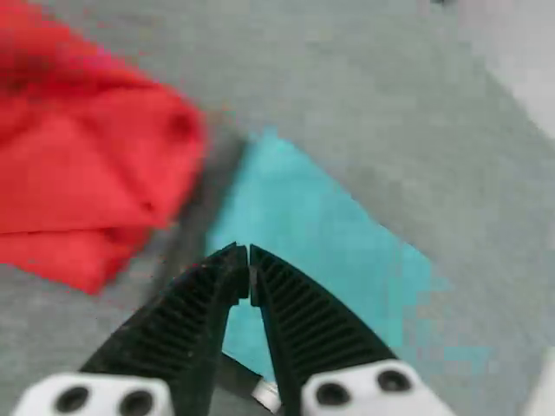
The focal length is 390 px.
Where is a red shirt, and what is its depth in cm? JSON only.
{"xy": [82, 173], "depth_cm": 22.3}
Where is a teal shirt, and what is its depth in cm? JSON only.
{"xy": [321, 261], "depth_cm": 27.6}
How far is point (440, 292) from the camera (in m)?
0.368
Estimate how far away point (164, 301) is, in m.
0.103
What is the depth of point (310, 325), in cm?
9.6
